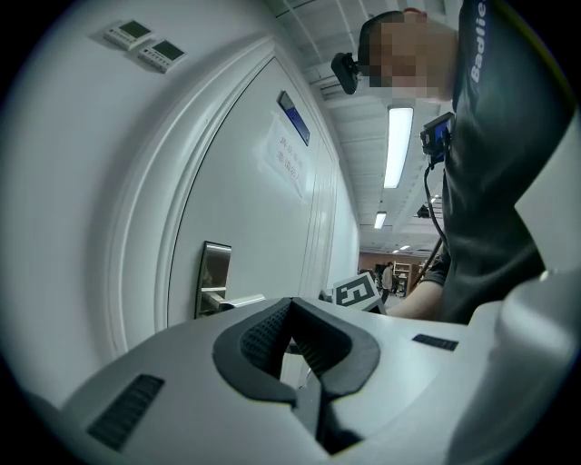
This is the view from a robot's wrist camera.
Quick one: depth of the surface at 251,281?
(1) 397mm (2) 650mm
(1) 397mm

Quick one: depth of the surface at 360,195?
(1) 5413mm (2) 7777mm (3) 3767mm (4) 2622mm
(4) 2622mm

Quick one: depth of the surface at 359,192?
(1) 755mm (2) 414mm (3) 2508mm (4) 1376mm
(3) 2508mm

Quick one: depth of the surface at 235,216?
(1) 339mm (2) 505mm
(1) 339mm

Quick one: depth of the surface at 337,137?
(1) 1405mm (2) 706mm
(1) 1405mm

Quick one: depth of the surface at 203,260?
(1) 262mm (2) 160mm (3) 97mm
(1) 262mm

